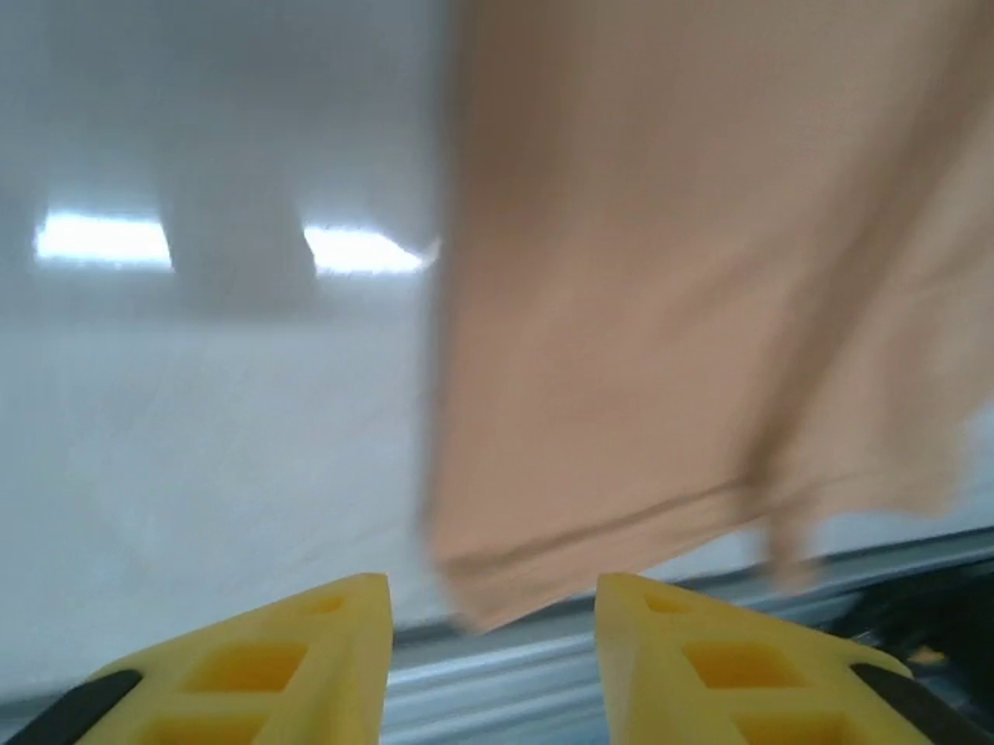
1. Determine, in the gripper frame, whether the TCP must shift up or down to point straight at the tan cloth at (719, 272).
up
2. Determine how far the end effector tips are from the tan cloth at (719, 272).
9.5cm
